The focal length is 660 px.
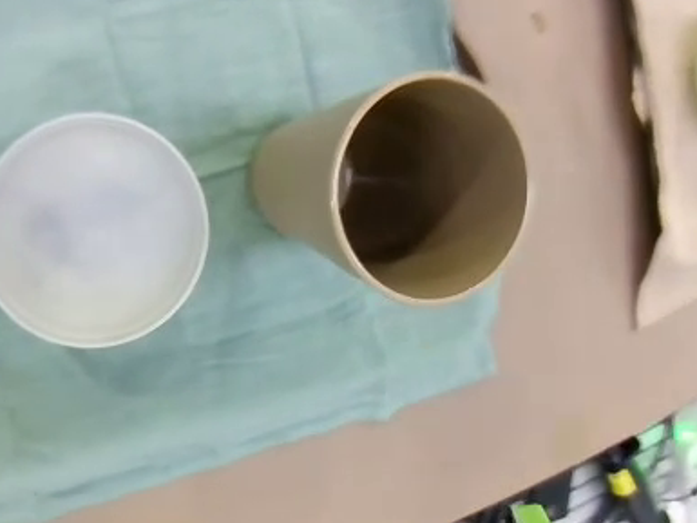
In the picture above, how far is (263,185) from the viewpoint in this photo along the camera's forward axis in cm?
34.5

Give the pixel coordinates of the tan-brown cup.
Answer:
(413, 183)

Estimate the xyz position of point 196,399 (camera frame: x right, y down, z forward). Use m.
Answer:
(-0.094, 0.085, 0.394)

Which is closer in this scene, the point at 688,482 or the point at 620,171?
the point at 620,171

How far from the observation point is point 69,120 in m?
0.32

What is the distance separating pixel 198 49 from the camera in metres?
0.36

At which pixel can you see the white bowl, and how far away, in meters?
(91,228), 0.333 meters

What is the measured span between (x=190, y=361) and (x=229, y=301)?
44mm

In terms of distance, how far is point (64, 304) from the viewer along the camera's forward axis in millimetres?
332

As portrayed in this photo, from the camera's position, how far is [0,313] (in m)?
0.33

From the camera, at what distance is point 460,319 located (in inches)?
18.34

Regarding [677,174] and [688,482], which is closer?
[677,174]

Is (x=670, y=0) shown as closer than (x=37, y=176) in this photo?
No

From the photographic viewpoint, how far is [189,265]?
33.7cm

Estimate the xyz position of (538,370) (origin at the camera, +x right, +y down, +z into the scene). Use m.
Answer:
(0.166, 0.092, 0.549)

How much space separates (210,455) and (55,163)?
21.3cm

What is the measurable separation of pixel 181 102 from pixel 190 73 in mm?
18

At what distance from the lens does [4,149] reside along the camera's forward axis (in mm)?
319

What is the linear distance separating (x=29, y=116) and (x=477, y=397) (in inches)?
15.36
